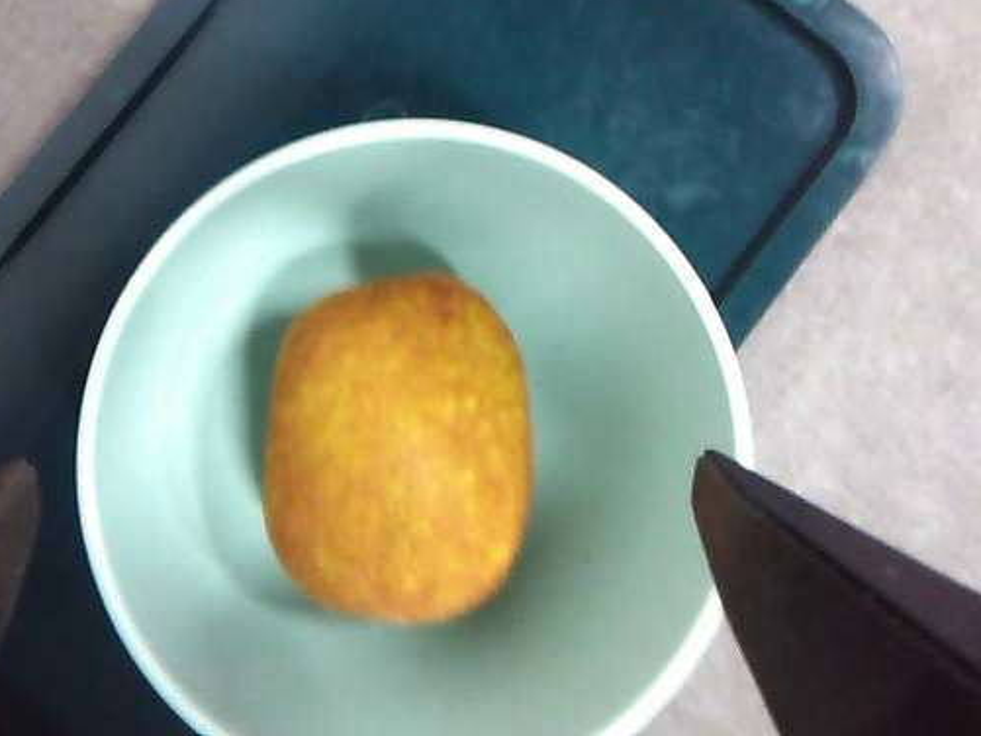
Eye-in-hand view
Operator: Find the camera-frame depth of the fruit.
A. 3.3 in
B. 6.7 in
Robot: B
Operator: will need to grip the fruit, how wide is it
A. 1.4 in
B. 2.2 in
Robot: B
